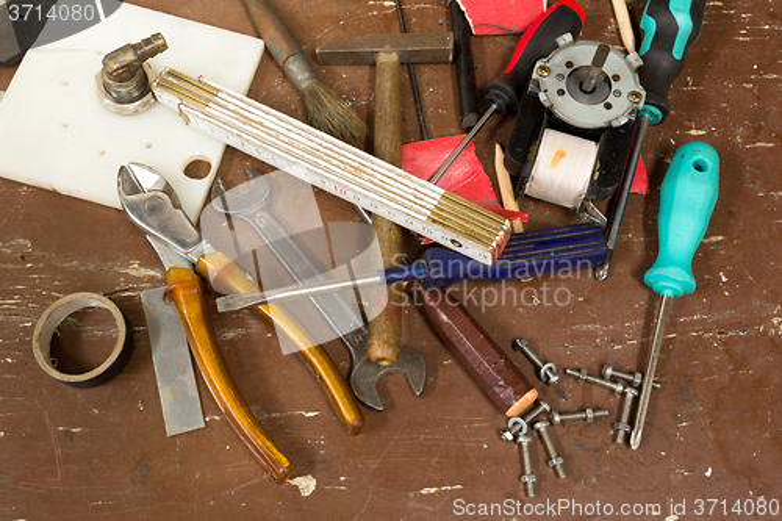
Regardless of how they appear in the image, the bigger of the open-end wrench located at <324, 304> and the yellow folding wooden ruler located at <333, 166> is the yellow folding wooden ruler.
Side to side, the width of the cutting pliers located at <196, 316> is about 4.9 centimeters.
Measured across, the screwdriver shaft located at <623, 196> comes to 0.7 centimeters.
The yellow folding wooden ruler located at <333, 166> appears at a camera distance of 49.1 centimeters.
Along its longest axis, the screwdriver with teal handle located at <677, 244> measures 19.0 centimeters.
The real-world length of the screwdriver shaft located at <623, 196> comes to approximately 10.6 centimeters.
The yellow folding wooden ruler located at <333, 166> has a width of 2.9 centimeters.
